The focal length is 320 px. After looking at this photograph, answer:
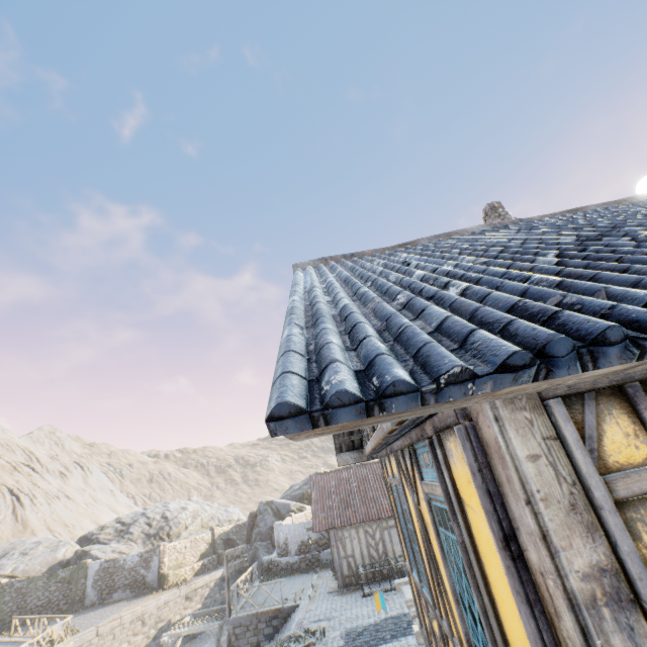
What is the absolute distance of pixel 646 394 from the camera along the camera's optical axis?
157 centimetres

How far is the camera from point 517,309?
4.93 ft

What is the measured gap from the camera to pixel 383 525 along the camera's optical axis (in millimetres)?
18859

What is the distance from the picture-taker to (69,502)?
61219 millimetres

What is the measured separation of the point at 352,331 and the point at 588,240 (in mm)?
2514

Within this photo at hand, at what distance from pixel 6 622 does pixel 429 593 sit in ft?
127

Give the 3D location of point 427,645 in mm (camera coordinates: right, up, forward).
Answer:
(1628, -5058, 5082)

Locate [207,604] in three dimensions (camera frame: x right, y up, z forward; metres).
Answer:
(-9.48, -22.97, 26.48)

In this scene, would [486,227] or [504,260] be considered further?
[486,227]

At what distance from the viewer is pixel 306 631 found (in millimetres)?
13414

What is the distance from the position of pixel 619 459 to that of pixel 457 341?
989 millimetres

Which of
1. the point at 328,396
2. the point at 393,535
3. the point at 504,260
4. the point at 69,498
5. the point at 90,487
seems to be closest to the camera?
the point at 328,396

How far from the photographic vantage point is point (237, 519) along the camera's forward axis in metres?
40.9

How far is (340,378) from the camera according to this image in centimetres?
110

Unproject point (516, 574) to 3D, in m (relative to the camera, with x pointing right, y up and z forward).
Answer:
(0.90, -1.17, 1.51)

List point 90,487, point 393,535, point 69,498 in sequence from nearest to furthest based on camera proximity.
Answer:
point 393,535 → point 69,498 → point 90,487

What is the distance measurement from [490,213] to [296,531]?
25.3m

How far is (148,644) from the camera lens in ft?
72.1

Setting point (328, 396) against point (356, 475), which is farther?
point (356, 475)

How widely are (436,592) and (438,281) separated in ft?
11.8

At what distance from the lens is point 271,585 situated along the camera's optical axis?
2130cm

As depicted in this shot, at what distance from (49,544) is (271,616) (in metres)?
29.0

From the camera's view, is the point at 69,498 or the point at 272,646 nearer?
the point at 272,646
